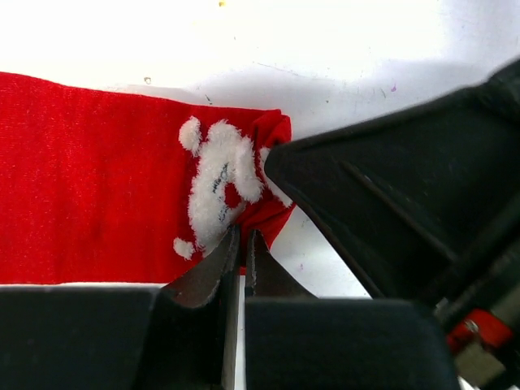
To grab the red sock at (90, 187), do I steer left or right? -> left
